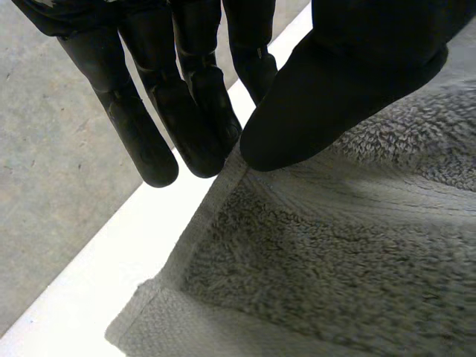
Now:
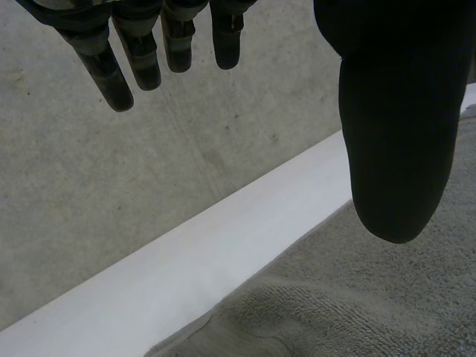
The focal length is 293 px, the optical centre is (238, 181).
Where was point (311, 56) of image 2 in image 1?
out of view
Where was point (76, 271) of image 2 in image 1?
[56, 252]
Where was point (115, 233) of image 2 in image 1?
[86, 196]
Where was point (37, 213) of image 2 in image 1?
out of view
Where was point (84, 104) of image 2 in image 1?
out of view
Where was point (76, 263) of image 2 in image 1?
[53, 244]
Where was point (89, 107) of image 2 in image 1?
out of view
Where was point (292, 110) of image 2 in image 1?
out of view
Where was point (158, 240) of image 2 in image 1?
[140, 189]
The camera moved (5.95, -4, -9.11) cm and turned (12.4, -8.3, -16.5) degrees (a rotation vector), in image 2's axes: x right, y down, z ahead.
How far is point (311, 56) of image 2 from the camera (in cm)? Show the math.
Match in image 1: out of view, so can't triangulate
Depth ≈ 82.3 cm
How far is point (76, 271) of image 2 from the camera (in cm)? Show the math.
Match in image 1: (56, 252)
Lens distortion: small
Without the rotation = (56, 252) rotated by (-12.4, 8.3, 16.5) degrees = (81, 265)
Shift in y = 265 - 271 = -6 px, too small to triangulate
Depth ≈ 59.4 cm
